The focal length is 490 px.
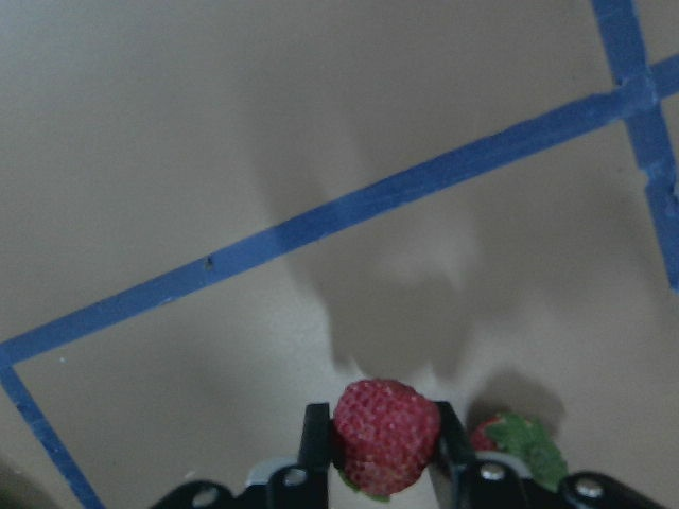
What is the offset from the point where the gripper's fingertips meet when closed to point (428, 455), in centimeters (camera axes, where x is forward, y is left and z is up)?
(-2.5, -1.2, 0.3)

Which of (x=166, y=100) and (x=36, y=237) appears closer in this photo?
(x=166, y=100)

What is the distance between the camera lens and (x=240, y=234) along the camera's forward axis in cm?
16.2

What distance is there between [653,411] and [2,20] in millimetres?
243

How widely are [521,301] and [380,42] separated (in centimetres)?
9.0

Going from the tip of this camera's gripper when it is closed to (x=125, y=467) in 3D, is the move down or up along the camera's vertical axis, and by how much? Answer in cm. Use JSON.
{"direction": "down", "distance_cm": 2.8}

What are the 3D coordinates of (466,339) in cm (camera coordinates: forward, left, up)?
(16.4, -4.2, -2.8)

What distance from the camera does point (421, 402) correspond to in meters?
0.140

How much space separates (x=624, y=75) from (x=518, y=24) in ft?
0.106

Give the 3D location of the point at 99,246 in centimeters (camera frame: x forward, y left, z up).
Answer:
(17.0, 8.3, 0.3)

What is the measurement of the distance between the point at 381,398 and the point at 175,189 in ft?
0.302

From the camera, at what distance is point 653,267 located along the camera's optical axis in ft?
0.489

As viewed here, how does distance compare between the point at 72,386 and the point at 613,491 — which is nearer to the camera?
the point at 613,491

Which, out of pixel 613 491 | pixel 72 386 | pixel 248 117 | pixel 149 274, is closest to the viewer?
pixel 613 491

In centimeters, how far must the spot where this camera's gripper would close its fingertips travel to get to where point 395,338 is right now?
3.1

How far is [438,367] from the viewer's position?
6.61 inches

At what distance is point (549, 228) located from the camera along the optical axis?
14.9cm

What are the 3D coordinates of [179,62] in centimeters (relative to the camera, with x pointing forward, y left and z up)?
(14.7, 4.8, 5.8)

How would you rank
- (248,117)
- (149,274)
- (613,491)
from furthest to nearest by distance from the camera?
(149,274), (248,117), (613,491)

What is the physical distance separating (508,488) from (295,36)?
0.129m

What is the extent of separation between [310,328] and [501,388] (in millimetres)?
68

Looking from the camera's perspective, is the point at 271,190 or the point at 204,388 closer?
the point at 271,190

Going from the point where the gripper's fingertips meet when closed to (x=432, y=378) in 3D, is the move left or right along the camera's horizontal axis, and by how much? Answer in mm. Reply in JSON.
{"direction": "right", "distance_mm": 19}

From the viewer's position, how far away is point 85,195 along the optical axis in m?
0.165

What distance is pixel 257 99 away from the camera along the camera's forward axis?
0.485 ft

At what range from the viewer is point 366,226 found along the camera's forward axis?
15.6cm

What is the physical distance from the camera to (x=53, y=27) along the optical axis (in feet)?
0.488
